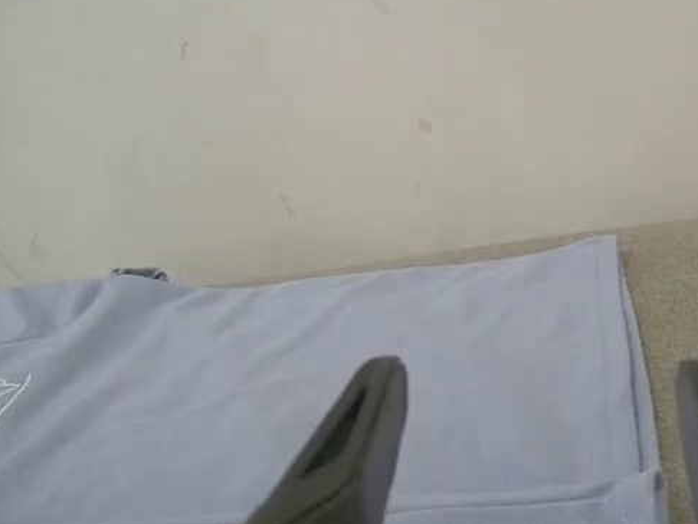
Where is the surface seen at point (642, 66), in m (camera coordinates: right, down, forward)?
(0.202, -0.139, 0.471)

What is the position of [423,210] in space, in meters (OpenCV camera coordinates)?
(0.059, -0.041, 0.577)

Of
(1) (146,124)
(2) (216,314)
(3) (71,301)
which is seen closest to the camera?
(2) (216,314)

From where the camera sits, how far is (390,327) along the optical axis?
1.198 feet

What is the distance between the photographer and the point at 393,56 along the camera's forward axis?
1.693 feet

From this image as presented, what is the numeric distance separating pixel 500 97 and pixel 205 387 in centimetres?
28.8

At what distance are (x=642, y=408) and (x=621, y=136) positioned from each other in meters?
0.295

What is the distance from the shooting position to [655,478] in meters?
0.230

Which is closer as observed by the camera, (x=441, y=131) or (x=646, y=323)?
(x=646, y=323)

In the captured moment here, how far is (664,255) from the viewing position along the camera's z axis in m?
0.361

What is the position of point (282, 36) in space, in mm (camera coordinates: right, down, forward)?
(-43, -157, 530)

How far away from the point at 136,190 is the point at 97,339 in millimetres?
211

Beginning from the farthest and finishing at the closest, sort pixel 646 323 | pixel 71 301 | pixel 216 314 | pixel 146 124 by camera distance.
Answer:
1. pixel 146 124
2. pixel 71 301
3. pixel 216 314
4. pixel 646 323

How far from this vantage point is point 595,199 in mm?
532

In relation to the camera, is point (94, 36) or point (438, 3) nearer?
point (438, 3)

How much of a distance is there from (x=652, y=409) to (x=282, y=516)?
217 millimetres

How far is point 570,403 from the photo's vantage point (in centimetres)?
27.5

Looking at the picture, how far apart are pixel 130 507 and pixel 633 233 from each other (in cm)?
28.6

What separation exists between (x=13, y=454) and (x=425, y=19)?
1.142ft

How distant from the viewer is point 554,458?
0.254 m

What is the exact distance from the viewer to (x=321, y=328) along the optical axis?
1.265 ft

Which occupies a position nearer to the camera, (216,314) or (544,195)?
(216,314)

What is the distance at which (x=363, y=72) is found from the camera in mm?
528
